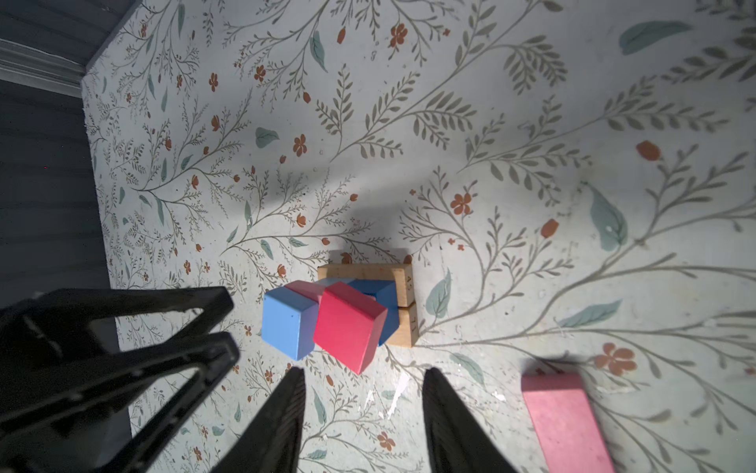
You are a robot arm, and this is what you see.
(1) After a 8 cm push forward along its pointing axis, is the end effector still shy of the red cube at (347, 323)?
A: No
B: Yes
Solution: A: No
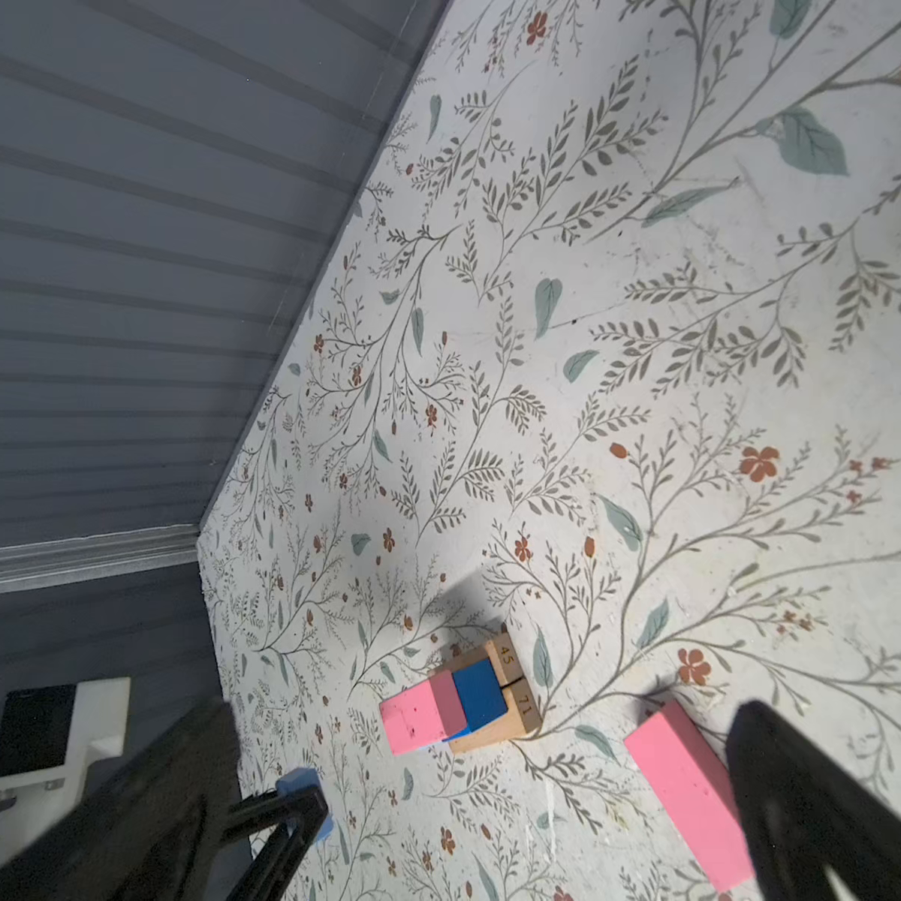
(2) After a 30 cm push forward along its pointing axis, is the end effector still shy of the tower at (473, 707)?
A: Yes
B: No
Solution: B: No
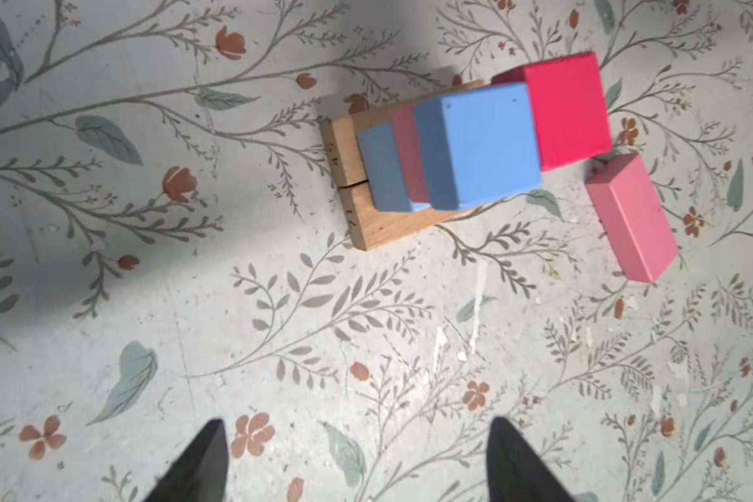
(3) After a 10 cm push forward along its pointing axis, is the end effector still shy of the red cube?
A: Yes
B: No
Solution: B: No
